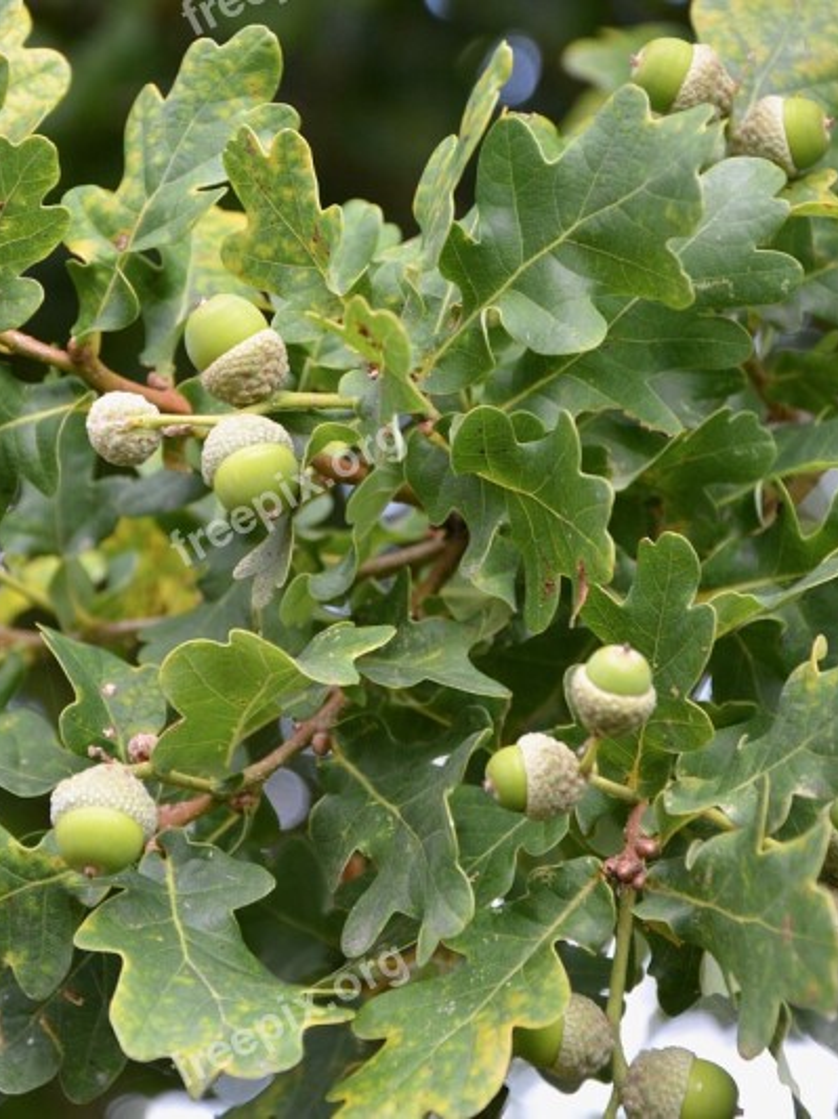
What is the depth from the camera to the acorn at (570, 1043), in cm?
122.8
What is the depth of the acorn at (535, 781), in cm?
121.4
